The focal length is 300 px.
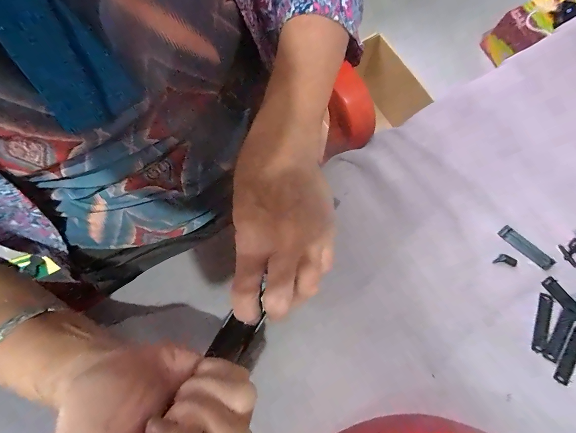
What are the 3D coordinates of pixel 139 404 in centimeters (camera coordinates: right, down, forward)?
(-6.5, 8.2, 13.1)

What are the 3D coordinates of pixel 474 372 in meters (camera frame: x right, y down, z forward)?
(0.144, 0.121, 0.232)

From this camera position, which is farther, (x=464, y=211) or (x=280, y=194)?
(x=464, y=211)

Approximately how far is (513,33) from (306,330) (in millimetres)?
1019

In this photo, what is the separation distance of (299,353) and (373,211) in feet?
0.437

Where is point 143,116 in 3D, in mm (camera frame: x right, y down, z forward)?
(-102, -71, 211)

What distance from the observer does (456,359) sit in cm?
23.5

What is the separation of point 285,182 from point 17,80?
0.157 meters

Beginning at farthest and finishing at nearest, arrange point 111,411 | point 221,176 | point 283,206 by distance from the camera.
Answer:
point 221,176, point 283,206, point 111,411

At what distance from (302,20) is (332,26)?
0.092 ft

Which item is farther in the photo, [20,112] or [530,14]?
[530,14]

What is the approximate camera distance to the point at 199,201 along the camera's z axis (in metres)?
0.299

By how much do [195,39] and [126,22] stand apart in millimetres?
44

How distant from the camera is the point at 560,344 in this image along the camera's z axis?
0.237m

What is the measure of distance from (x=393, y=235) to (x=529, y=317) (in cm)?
12.4

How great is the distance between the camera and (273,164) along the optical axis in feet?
0.660

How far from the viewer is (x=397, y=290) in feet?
0.821

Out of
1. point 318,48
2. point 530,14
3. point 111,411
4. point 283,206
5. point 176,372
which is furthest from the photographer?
point 530,14

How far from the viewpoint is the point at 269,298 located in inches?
7.45

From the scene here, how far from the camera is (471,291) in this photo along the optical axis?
247 millimetres

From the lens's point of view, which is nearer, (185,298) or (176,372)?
(176,372)

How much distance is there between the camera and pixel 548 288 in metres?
0.246

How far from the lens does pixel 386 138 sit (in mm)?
271
